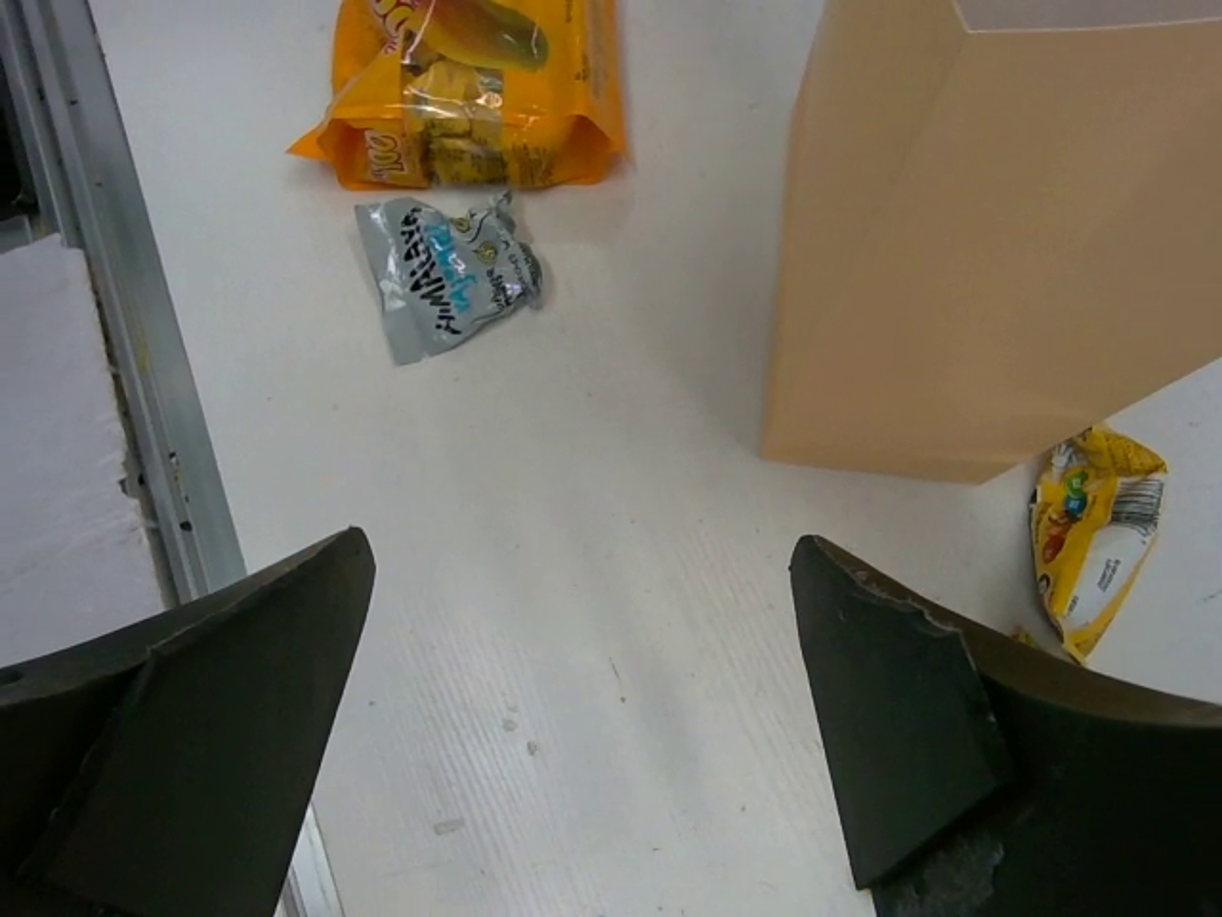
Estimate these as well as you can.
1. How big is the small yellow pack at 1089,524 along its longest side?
Maybe 8.8 centimetres.
